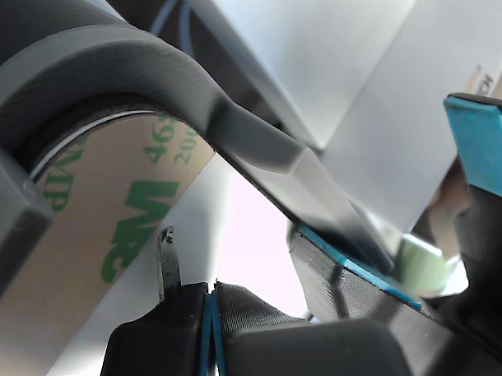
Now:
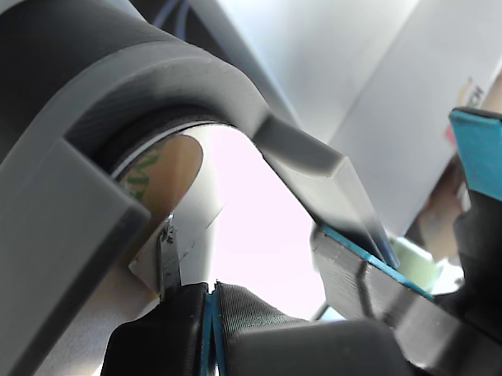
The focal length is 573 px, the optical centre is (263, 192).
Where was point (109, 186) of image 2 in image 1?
[10, 185]
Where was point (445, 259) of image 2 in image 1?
[457, 256]
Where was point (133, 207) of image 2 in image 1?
[31, 210]
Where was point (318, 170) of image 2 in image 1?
[277, 165]
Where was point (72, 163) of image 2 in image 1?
out of view
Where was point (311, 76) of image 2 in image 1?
[310, 66]
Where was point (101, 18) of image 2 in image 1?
[44, 5]
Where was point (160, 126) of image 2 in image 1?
[85, 117]
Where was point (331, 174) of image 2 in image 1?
[289, 169]
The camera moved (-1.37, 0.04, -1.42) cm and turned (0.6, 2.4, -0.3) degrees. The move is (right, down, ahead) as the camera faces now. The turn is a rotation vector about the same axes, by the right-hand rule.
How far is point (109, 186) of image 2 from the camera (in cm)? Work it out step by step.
In image 1: (10, 185)
Lens distortion: too large to triangulate
Estimated depth ≈ 8.1 cm
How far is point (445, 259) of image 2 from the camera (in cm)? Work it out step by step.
In image 1: (457, 256)
Lens distortion: too large to triangulate
Estimated depth ≈ 38.3 cm
